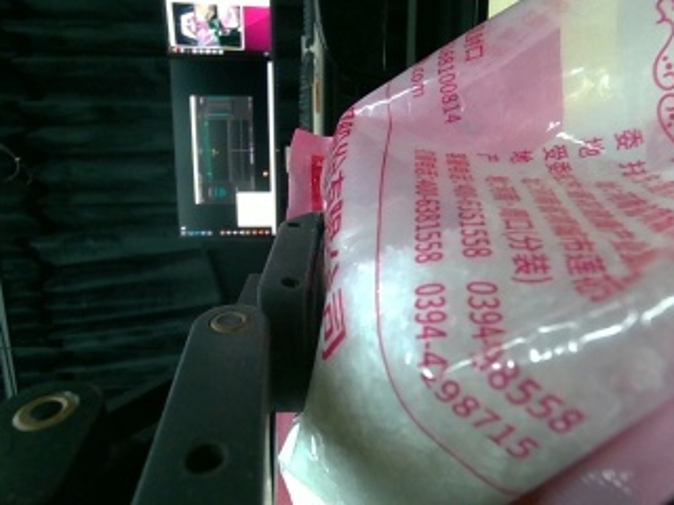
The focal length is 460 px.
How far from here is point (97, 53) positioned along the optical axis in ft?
8.74

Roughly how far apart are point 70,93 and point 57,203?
0.67 meters

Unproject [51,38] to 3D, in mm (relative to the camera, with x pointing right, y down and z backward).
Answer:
(-1627, -1220, -2643)

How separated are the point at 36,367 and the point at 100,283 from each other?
772 mm

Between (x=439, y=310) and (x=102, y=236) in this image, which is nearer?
(x=439, y=310)

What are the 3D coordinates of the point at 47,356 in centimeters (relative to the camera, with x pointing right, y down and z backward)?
(-196.4, 70.9, -314.6)

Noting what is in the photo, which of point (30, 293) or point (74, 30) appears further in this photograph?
point (30, 293)

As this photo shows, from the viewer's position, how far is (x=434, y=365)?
67 mm

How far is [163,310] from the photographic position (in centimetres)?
311.0

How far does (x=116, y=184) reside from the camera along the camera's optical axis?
2.87 metres

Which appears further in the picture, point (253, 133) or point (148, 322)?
point (148, 322)

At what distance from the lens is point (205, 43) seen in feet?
8.35

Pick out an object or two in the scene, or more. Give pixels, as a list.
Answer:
- bag [557,261]

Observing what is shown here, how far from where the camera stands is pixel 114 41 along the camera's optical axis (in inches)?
104.14

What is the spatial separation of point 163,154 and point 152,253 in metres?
0.65

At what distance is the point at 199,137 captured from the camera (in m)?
2.66

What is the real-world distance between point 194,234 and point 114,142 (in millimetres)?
737

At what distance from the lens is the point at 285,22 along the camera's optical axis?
2491mm
